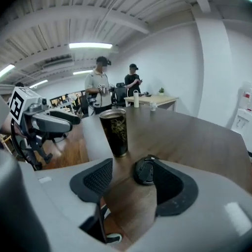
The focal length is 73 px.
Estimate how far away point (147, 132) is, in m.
0.400
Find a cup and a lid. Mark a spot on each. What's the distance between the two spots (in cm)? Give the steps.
Cup: pixel (114, 132), depth ≈ 21.7 cm
Lid: pixel (144, 171), depth ≈ 17.3 cm
Gap in the image plane ≈ 13.4 cm
Depth gap = 21.7 - 17.3 = 4.4 cm
Distance = √(gap in the image plane² + depth gap²) = √(13.4² + 4.4²) = 14.1 cm
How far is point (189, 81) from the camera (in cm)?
124.1
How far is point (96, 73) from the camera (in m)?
0.987
